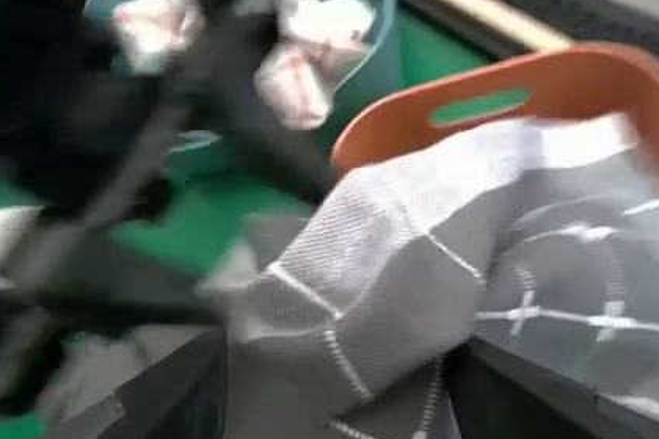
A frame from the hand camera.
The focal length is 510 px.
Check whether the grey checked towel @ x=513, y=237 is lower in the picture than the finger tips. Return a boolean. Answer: False.
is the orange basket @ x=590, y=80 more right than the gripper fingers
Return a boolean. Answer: True
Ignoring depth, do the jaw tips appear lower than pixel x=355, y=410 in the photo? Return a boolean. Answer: False.
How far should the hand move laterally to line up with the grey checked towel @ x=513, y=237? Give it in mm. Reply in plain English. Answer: I'd say 40 millimetres to the right.
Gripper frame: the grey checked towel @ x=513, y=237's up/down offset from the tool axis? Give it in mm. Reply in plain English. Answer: It's 21 millimetres up.
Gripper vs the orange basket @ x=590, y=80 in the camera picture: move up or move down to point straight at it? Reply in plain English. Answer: Should be up.
